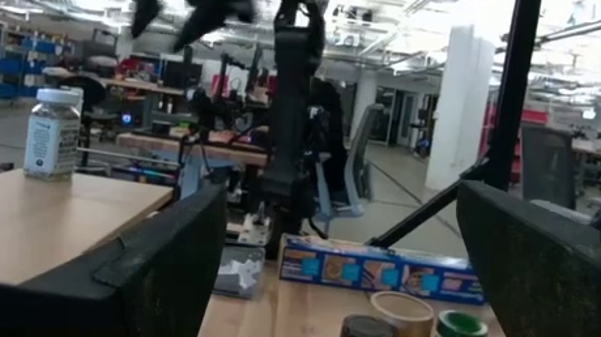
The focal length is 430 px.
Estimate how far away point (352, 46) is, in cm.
496.6
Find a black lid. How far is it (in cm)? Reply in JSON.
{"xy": [367, 333], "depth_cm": 34.4}
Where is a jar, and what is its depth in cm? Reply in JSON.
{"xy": [51, 156], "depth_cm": 50.1}
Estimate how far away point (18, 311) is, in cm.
4.1
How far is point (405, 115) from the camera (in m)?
4.906
